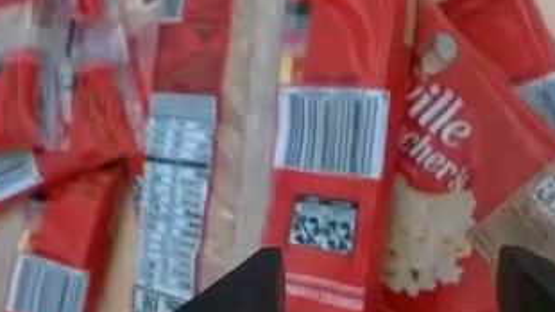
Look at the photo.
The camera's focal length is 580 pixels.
Along the camera's viewing axis, the bag at [314, 147] is 18.7 cm out.
Along the camera's viewing axis, the spot at pixel [45, 60] is 26.1 cm out.
Along the camera's viewing axis, the spot at pixel [8, 43] is 26.4 cm out.
Along the camera's viewing axis, the spot at pixel [532, 149] is 17.2 cm out.
Along the camera's viewing axis, the spot at pixel [4, 78] is 26.0 cm out.
Along the camera's viewing axis, the spot at pixel [6, 126] is 25.5 cm out.
The distance between the lens and the spot at pixel [392, 156] is 18.2 cm.
The spot at pixel [503, 11] appears at a camera distance of 20.0 cm.
